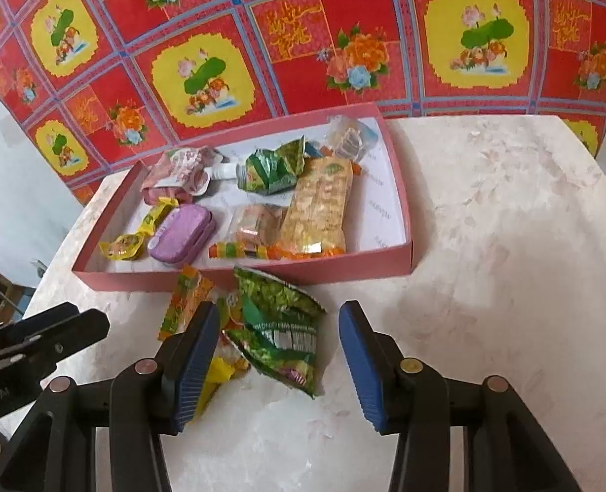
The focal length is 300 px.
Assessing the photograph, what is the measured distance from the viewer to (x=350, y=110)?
0.265 meters

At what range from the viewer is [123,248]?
239 mm

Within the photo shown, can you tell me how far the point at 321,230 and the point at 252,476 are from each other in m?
0.154

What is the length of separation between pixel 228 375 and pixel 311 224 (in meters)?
0.108

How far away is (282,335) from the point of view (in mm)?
144

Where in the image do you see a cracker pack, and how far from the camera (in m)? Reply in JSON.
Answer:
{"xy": [320, 207], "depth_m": 0.200}

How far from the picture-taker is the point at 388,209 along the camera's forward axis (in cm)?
21.2

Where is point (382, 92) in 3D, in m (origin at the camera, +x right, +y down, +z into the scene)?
(0.084, -0.155, 0.273)

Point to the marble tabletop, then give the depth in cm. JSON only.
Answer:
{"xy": [527, 294], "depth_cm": 14.4}

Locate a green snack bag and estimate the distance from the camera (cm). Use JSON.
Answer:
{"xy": [281, 328], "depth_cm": 14.7}

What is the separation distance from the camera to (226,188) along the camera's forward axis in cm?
27.9

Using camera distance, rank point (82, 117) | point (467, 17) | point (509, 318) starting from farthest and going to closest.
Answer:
point (82, 117)
point (467, 17)
point (509, 318)

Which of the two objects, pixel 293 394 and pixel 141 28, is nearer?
pixel 293 394

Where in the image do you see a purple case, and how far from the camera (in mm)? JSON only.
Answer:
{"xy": [182, 233], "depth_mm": 228}

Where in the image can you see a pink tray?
(399, 215)

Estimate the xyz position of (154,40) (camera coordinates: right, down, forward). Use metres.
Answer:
(-0.154, -0.216, 0.236)

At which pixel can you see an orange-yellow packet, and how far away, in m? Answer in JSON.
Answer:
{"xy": [184, 301], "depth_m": 0.164}

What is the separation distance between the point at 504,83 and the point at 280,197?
0.264 m

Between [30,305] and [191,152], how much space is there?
28.0 centimetres

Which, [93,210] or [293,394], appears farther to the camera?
[93,210]

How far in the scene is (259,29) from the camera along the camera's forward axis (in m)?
0.230

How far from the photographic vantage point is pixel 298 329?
0.150m

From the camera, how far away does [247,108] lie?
0.305m
